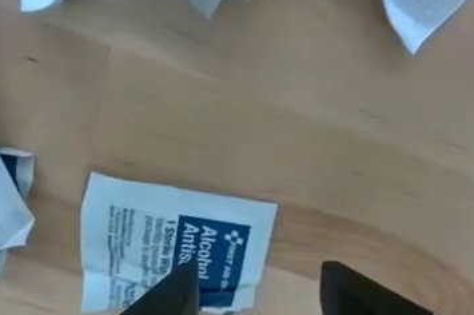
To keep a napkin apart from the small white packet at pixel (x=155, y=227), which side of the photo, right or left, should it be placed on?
Right

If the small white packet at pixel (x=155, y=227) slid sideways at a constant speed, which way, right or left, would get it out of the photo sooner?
Left

